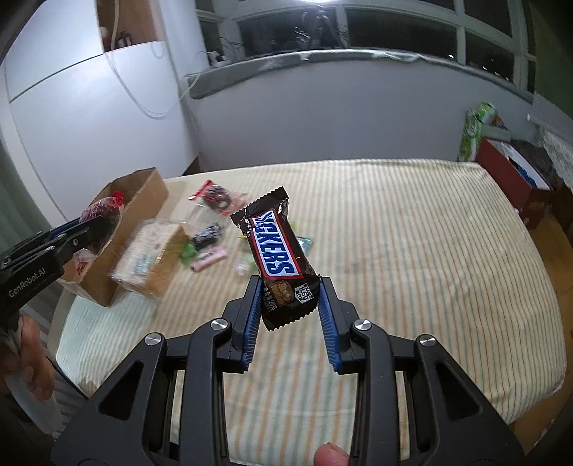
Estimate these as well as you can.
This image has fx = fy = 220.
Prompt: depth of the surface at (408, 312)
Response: approximately 17.4 centimetres

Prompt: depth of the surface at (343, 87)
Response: approximately 61.4 centimetres

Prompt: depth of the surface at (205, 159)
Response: approximately 86.8 centimetres

